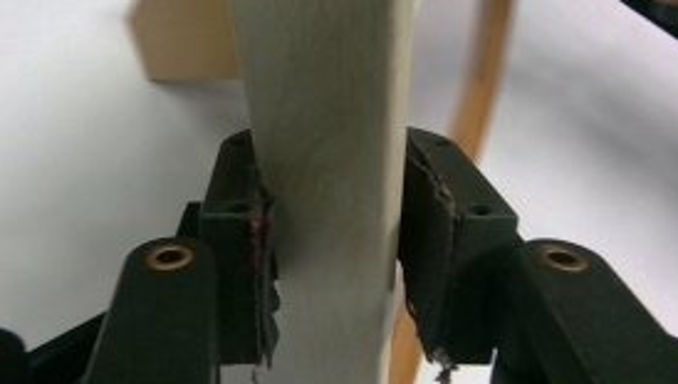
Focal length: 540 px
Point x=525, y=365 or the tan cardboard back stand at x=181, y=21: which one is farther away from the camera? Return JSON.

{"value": "tan cardboard back stand at x=181, y=21"}

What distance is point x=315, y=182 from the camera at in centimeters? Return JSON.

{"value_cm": 8.2}

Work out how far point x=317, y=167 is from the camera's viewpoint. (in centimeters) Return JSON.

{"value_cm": 8.0}

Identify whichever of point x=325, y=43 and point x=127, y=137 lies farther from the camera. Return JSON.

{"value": "point x=127, y=137"}

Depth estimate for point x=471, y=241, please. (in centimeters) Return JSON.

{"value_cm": 7.9}

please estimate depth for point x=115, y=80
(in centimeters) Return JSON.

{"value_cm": 25.4}

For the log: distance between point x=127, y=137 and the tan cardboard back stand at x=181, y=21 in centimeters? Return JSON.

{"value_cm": 5.9}

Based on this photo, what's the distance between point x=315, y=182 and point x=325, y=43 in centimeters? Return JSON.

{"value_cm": 2.2}

